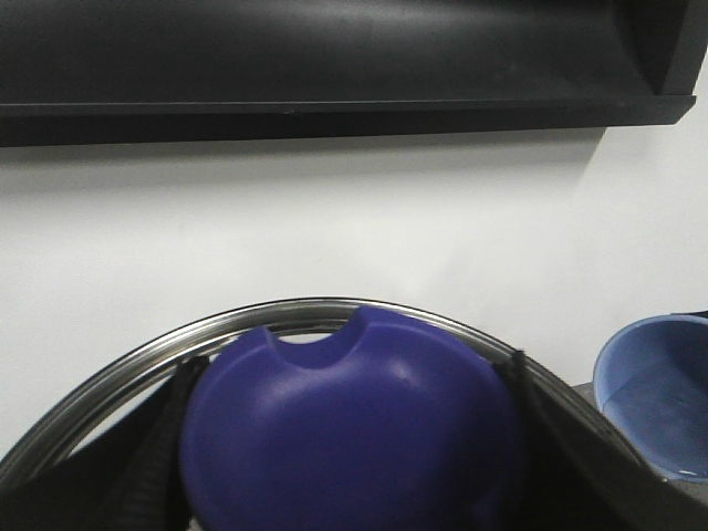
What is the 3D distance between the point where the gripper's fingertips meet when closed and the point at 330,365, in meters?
0.019

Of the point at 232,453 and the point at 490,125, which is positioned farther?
the point at 490,125

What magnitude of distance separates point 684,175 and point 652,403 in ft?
1.108

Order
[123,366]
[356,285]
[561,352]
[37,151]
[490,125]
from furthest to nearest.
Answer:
[561,352] → [356,285] → [490,125] → [37,151] → [123,366]

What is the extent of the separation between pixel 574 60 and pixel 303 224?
237mm

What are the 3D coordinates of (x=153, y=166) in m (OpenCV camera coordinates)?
(-0.133, -0.051, 0.362)

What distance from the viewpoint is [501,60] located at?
38.6cm

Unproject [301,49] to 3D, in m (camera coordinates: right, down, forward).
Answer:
(-0.032, -0.118, 0.332)

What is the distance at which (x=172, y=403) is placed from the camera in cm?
9.5

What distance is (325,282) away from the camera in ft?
1.464

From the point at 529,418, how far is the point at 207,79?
0.877 feet

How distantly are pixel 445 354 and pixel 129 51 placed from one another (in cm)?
26.8

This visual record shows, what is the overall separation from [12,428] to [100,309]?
110 millimetres

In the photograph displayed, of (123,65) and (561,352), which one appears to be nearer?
(123,65)

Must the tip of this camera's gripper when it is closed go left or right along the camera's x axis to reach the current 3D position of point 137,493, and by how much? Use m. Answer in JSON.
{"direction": "left", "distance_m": 0.031}

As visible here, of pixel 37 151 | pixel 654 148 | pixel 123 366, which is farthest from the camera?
pixel 654 148

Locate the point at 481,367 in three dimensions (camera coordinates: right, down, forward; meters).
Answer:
(0.024, 0.024, 0.104)

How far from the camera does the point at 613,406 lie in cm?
31.1

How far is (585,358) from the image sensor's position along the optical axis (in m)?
0.602

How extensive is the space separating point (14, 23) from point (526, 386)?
0.301 meters

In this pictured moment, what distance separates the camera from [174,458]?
3.58 inches

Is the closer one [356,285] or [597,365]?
[597,365]

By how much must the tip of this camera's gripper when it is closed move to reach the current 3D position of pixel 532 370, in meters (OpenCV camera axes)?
(0.056, 0.007, 0.056)

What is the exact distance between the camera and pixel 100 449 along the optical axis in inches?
2.68

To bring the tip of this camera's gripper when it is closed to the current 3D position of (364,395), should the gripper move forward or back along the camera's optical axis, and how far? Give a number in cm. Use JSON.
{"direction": "back", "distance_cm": 1.7}

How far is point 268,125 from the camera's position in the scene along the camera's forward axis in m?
0.315

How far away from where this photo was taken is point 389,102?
334mm
